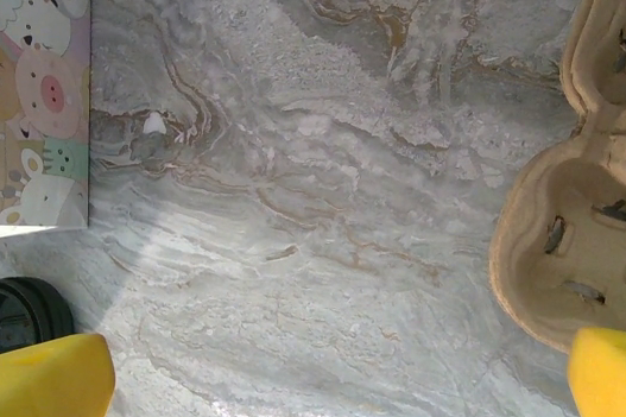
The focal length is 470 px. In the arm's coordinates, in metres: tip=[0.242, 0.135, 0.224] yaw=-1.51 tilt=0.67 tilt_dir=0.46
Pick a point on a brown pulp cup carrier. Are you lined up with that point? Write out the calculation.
Brown pulp cup carrier: at (602, 242)
Where the gripper would land, going straight down: (441, 287)
Offset right in the picture ≈ 0.090 m
Offset up in the picture ≈ 0.025 m
Picture right, in the arm's axes = (cos(yaw), sin(yaw)) = (cos(-1.51), sin(-1.51)) = (0.061, -0.998)
Picture up, in the arm's axes = (-sin(yaw), cos(yaw)) = (0.998, 0.061)
Move = offset right × picture right + offset up × picture up = 0.090 × (0.061, -0.998) + 0.025 × (0.998, 0.061) = (0.030, -0.088) m
Goal = tip + move = (0.242, 0.135) + (0.030, -0.088) = (0.272, 0.047) m
Length of the move = √(0.030² + (-0.088)²) = 0.093 m
Lined up (within 0.02 m)? 0.093 ≥ 0.02, so no
